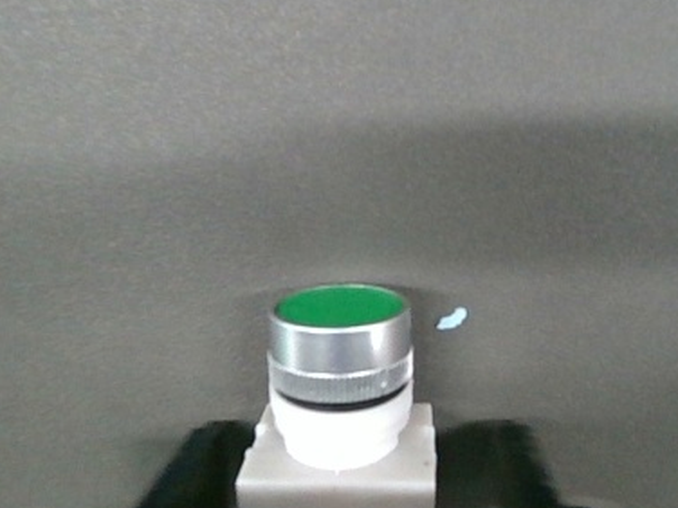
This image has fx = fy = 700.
The surface at (421, 426) is at a depth of one hundred forty-six millimetres.
The estimated depth of the surface at (296, 418) from the camera is one hundred thirty-three millimetres.
The range from the camera to the surface at (348, 415) is one hundred thirty-two millimetres.
In this image, the depth of the surface at (300, 431) is roughly one hundred thirty-four millimetres.
Relative to the camera, the surface at (233, 54) sits at a depth of one hundred thirty-seven millimetres.
